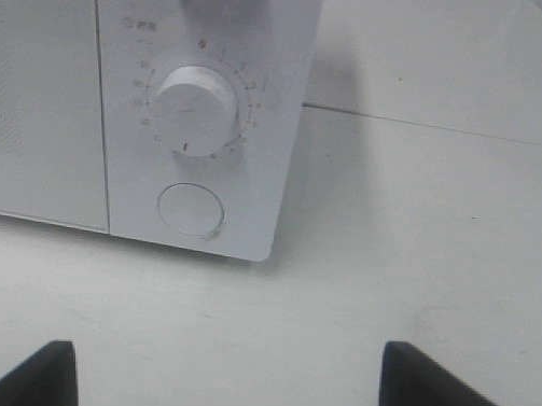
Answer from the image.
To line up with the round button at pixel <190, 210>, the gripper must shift left.
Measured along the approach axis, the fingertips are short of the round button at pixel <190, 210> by 7 in.
